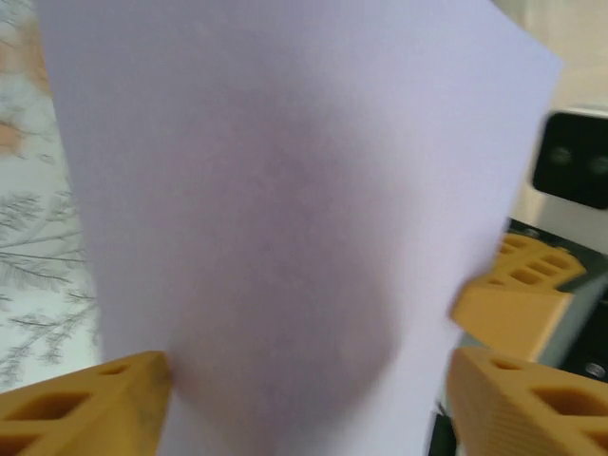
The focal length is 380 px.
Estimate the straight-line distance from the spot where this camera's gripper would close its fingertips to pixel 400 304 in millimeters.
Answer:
39

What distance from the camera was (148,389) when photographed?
8.2 centimetres

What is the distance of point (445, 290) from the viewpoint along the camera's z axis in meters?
0.135

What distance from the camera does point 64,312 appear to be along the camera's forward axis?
201 mm

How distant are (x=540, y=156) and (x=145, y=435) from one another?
0.205 m

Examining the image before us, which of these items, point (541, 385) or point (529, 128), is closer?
point (541, 385)

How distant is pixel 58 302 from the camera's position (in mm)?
199

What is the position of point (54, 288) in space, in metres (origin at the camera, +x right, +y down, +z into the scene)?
(-0.130, 0.032, 0.197)

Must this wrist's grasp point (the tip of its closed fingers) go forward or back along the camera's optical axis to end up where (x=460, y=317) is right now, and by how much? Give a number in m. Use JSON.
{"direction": "forward", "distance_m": 0.050}

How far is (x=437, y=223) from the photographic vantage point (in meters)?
0.116

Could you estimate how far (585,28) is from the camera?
25.78 inches

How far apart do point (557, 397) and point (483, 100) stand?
0.077 metres

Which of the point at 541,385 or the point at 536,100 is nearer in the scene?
the point at 541,385

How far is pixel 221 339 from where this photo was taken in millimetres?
91

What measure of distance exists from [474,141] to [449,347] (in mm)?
86

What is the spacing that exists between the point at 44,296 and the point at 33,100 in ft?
0.330

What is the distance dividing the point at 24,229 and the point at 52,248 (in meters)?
0.017

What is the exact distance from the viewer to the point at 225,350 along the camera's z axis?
0.300 ft

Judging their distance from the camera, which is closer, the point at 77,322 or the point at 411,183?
the point at 411,183

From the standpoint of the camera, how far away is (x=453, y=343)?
0.153m

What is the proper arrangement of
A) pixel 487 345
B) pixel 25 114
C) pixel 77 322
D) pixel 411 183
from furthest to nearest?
1. pixel 77 322
2. pixel 25 114
3. pixel 487 345
4. pixel 411 183

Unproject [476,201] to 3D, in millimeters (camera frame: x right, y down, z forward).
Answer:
(59, -9, 125)

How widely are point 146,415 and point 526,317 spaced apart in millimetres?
131

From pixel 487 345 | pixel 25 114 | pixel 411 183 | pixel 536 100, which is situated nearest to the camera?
pixel 411 183

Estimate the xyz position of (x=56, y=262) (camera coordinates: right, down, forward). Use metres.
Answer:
(-0.130, 0.018, 0.198)

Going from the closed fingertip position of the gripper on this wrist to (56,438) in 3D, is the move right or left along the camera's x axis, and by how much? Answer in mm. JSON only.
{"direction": "left", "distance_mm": 39}

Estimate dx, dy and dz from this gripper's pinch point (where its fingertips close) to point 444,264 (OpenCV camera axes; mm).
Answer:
(47, -22, 34)
